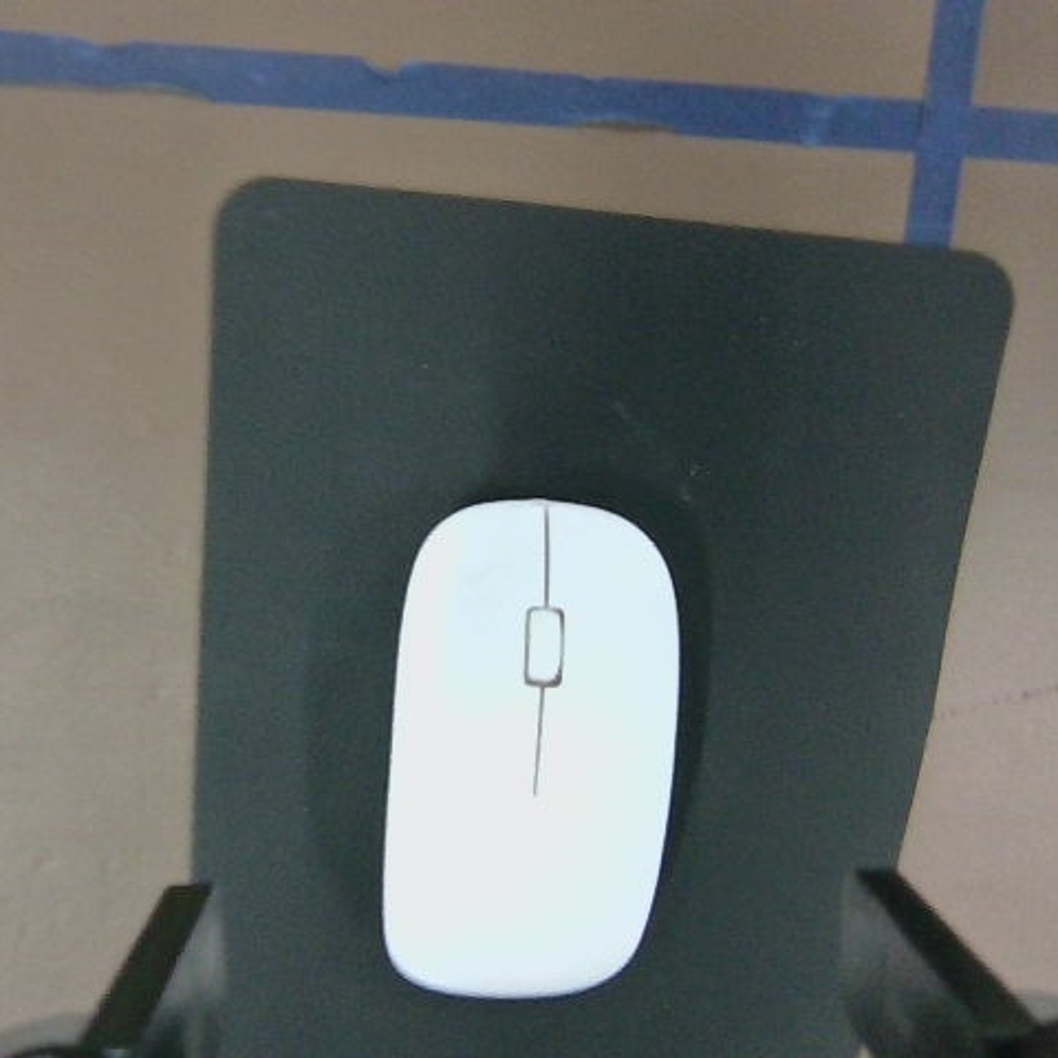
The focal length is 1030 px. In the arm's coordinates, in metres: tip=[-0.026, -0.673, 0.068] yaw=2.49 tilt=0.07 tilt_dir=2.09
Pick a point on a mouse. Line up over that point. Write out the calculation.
Mouse: at (536, 706)
Going straight down, the gripper lands at: (494, 788)
Gap right in the picture ≈ 0.009 m
Gap up in the picture ≈ 0.016 m
Picture right, in the arm's axes = (cos(yaw), sin(yaw)) = (cos(2.49), sin(2.49)) = (-0.795, 0.606)
Picture up, in the arm's axes = (-sin(yaw), cos(yaw)) = (-0.606, -0.795)
Move = gap right × picture right + gap up × picture up = 0.009 × (-0.795, 0.606) + 0.016 × (-0.606, -0.795) = (-0.017, -0.007) m
Target = tip + move = (-0.026, -0.673) + (-0.017, -0.007) = (-0.043, -0.680) m
Length of the move = √((-0.017)² + (-0.007)²) = 0.018 m
Lined up already (within 0.02 m)? 0.018 < 0.02, so yes
